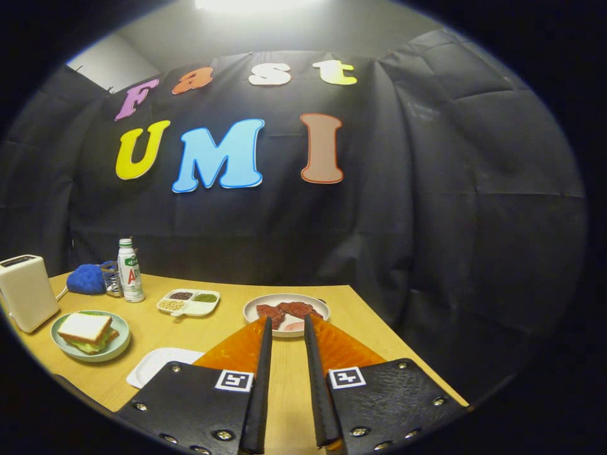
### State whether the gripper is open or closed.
It is open

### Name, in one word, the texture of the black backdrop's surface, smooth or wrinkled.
Wrinkled

### For this image, is the spot at pixel x=394, y=223 less than 0.5 meters away from the camera?
no

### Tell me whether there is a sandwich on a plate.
Yes, there is a sandwich on a plate at the left.

### How far does the camera sit from the spot at pixel x=260, y=221? [m] Answer in a sentence.
It's roughly 0.681 meters from the lens.

### Give an estimate of the distance between the small divided dish near x=188, y=302 and the spot at pixel x=260, y=221. [m] Tell me briefly.
Around 0.372 meters, point to point.

### How much farther than the small divided dish near x=188, y=302 is the wooden table near x=231, y=300 from the camera? [m] Tell me briefly.
0.082 meters behind.

